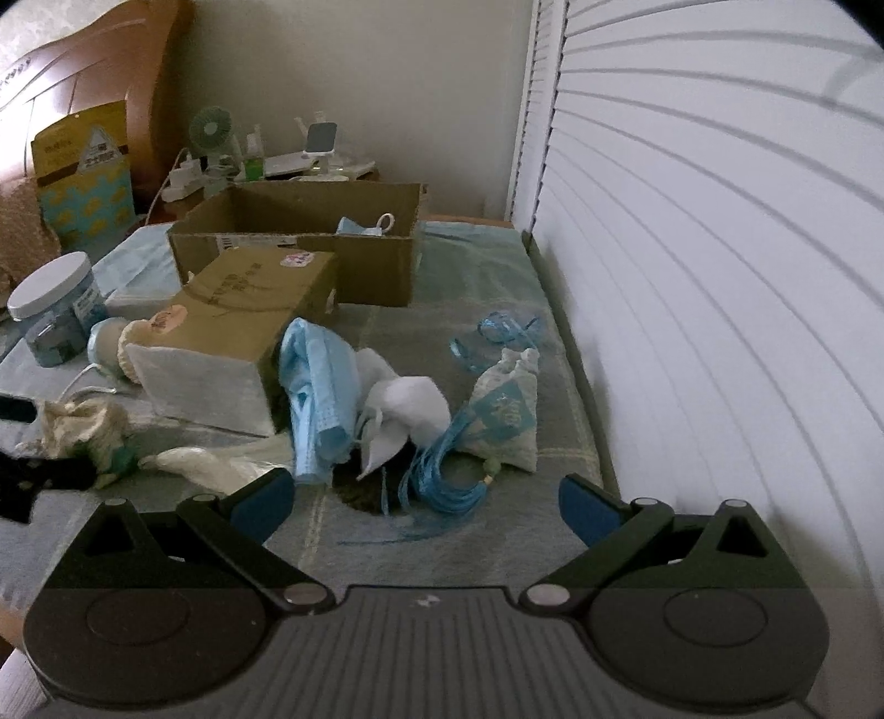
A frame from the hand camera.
**Which direction in the image, down or up, should the blue cloth seen at 317,365 be moved toward the box seen at 253,213?**
Up.

**If a person carried the blue cloth seen at 317,365 to the box seen at 253,213, would they be moving it farther from the camera or closer to the camera?**
Farther.

**Which way does the box seen at 253,213 need to move, left or right, to be horizontally centred in the photo?**
Right.

